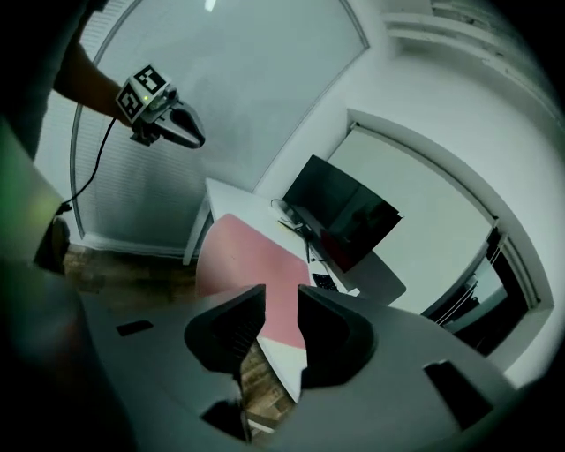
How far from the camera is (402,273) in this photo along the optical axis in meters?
0.63

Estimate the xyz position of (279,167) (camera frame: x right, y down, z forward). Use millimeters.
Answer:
(-36, -406, 928)

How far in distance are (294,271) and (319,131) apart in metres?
0.98

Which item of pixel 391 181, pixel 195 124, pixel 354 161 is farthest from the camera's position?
pixel 354 161

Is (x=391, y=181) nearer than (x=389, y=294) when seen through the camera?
No

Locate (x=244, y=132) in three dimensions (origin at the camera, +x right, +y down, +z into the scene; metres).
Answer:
(-0.220, -0.504, 0.648)

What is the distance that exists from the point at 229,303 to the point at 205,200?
831 mm

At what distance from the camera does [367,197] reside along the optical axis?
1.810 ft

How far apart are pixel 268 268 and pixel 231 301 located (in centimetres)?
39.1

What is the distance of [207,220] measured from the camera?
0.86 m

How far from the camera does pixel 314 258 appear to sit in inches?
29.25

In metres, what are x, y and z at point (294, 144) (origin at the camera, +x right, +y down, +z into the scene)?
(0.070, -0.553, 0.858)

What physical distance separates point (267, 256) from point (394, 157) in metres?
1.05

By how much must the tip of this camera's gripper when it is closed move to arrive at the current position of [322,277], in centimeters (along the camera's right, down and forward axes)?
(18.5, 20.0, 47.7)

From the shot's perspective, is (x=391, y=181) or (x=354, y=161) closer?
(x=391, y=181)

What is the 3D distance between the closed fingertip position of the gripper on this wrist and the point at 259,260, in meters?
0.35

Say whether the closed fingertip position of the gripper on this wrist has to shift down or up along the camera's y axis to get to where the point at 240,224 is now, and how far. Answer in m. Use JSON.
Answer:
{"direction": "up", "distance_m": 0.047}

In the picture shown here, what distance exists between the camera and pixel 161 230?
732 mm

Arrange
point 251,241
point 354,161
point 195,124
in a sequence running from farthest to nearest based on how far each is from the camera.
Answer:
point 354,161 > point 251,241 > point 195,124

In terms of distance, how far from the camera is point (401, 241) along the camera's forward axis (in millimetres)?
667

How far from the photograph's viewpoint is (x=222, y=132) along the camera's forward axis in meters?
0.58

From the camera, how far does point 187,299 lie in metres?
0.73

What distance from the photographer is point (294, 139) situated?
0.83 metres

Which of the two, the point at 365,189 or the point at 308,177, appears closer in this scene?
the point at 365,189

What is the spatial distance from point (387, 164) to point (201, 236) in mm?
1464

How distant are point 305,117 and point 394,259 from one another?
1.07 metres

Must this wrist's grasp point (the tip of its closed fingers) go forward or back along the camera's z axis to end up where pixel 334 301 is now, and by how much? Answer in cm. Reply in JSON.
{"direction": "back", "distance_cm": 3.6}
